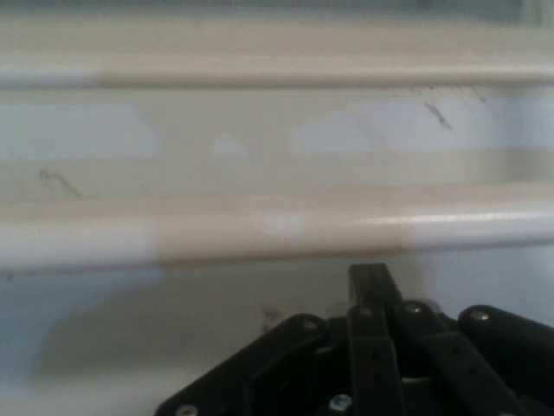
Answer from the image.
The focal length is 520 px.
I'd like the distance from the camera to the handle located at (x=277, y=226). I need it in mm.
I'd estimate 136 millimeters.
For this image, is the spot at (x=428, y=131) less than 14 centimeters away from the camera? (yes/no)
No.
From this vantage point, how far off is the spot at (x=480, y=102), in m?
Depth: 0.327 meters.
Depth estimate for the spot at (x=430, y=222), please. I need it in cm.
14.3 centimeters or so.
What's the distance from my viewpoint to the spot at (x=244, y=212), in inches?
Maybe 5.4 inches.
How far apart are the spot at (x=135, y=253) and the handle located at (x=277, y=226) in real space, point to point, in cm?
Close to 3.7 centimeters.
